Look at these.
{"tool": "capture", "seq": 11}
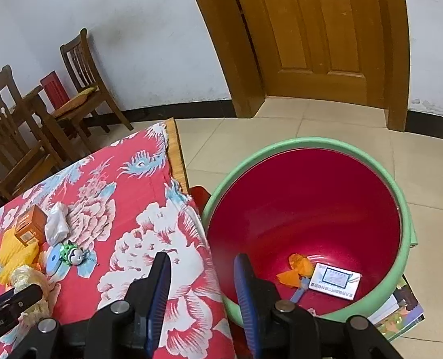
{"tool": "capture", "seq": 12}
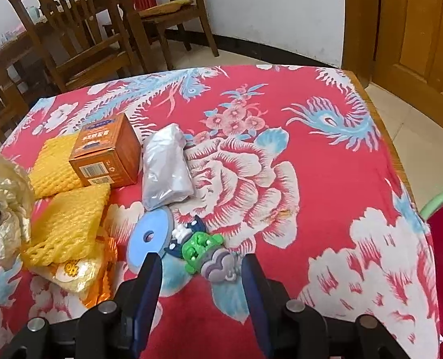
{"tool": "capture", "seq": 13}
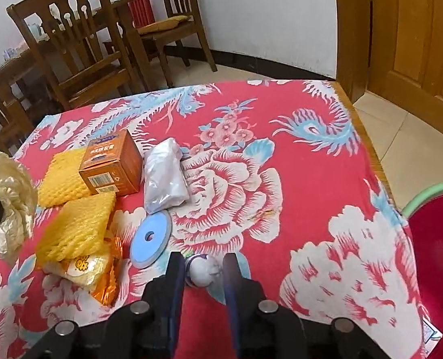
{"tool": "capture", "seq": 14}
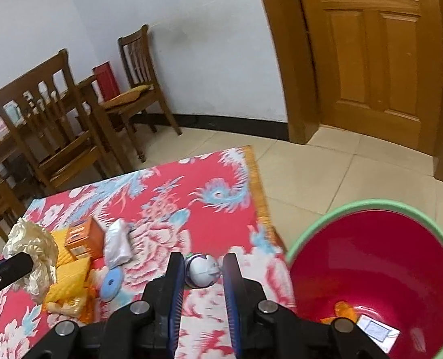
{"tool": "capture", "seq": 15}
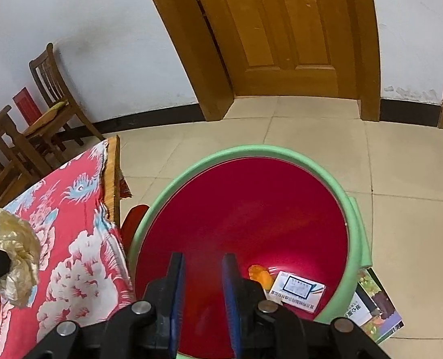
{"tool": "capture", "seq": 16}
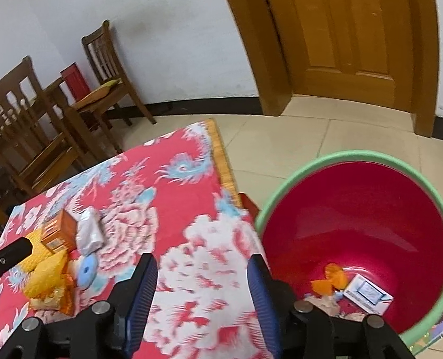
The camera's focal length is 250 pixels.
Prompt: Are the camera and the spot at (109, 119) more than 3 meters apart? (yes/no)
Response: No

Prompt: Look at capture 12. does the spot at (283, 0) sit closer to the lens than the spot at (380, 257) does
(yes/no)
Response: No

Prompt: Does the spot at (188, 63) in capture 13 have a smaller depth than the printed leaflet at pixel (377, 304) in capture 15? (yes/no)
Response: No

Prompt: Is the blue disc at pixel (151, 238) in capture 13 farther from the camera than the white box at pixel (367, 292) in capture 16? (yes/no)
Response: No

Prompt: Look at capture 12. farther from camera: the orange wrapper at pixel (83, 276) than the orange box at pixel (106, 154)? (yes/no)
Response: No

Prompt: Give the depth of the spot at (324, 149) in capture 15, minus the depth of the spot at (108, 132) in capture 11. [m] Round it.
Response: -1.0 meters

